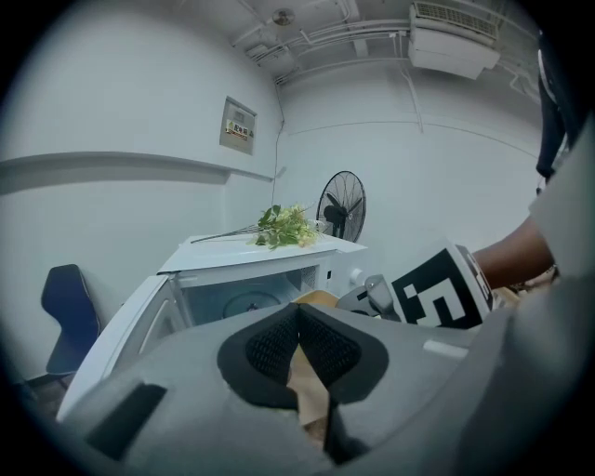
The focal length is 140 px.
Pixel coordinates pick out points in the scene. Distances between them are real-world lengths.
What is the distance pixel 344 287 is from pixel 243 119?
178.0cm

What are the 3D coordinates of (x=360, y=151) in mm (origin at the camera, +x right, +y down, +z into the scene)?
(695, -927, 1348)

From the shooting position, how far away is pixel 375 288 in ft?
0.380

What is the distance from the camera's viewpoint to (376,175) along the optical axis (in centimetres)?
132.9

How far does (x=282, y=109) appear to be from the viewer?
1635mm

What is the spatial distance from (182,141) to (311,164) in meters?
1.350

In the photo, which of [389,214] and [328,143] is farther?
[328,143]

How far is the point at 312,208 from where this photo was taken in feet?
5.546

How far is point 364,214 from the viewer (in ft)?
4.698

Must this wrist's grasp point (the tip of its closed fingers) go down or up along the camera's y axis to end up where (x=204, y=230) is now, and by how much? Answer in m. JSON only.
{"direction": "up", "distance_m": 0.096}

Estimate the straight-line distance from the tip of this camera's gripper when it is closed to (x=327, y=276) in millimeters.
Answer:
240

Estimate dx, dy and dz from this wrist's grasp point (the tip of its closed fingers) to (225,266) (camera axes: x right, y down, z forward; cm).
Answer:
(-12.3, -0.3, 9.7)

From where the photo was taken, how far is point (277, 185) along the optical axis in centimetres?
183.4

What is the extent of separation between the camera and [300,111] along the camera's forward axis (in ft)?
5.044

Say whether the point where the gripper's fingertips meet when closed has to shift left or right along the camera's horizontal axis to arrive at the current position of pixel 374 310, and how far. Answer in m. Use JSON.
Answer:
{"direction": "right", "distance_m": 0.079}

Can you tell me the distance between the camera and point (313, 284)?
0.343 meters

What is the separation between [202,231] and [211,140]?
0.824 meters

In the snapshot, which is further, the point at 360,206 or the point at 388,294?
the point at 360,206

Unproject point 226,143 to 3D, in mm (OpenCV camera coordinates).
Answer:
(-676, -868, 1119)

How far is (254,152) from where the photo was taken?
1.423 m

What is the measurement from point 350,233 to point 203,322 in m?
1.340

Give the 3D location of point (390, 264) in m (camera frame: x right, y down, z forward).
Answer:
(1.046, 0.339, 1.407)

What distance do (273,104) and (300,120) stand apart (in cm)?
45.3

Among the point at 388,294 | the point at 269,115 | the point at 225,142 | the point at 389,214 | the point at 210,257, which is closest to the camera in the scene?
the point at 388,294

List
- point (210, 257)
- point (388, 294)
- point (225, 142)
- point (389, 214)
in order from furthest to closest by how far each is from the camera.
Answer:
1. point (389, 214)
2. point (225, 142)
3. point (210, 257)
4. point (388, 294)

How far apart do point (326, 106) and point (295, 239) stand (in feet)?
6.466
